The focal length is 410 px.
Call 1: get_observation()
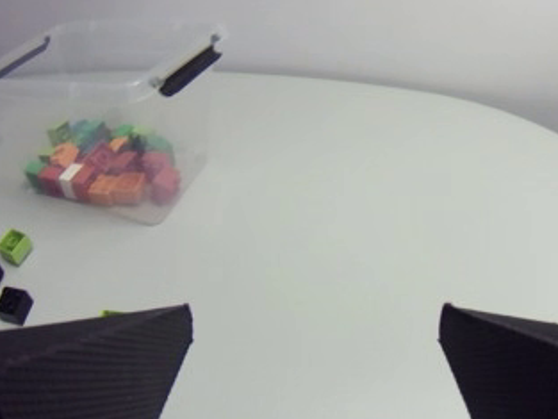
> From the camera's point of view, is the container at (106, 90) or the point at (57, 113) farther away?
That's the point at (57, 113).
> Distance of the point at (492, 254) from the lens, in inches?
Looks like 15.6 in.
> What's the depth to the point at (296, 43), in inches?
It's about 27.3 in away.
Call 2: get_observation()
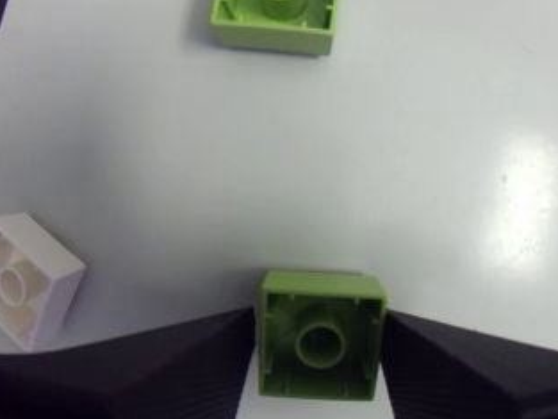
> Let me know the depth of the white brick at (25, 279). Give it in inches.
It's about 4.3 in away.
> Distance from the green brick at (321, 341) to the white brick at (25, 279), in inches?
Best guess: 3.8 in.
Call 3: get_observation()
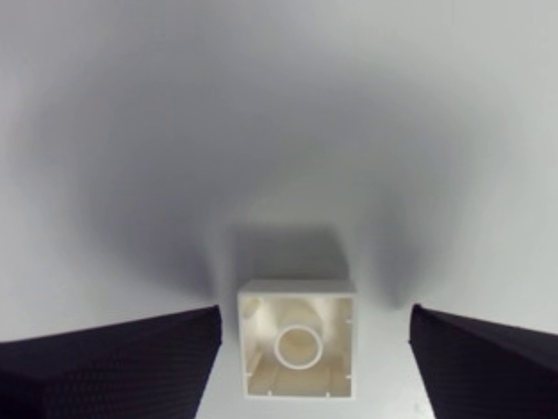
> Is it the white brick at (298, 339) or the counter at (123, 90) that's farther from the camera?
My answer is the counter.
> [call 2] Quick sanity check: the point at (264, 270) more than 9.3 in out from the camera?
No.
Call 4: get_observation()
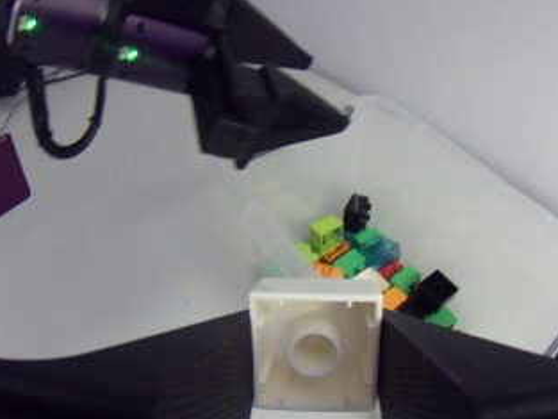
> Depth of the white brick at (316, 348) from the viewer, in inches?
Maybe 3.7 in.
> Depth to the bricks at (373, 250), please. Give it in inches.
Around 17.0 in.
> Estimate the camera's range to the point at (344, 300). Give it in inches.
Estimated at 3.6 in.
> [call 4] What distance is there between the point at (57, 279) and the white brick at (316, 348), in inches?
My estimate is 18.5 in.
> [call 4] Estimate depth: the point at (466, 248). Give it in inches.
Its depth is about 13.6 in.
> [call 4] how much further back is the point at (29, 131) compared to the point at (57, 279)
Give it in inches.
Approximately 9.1 in.
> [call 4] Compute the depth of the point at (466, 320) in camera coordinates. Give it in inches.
14.7 in.
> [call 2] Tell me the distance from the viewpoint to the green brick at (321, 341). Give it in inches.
The green brick at (321, 341) sits about 4.8 in away.
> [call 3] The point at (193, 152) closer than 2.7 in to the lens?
No.
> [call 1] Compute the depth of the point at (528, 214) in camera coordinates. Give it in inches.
It's about 17.4 in away.
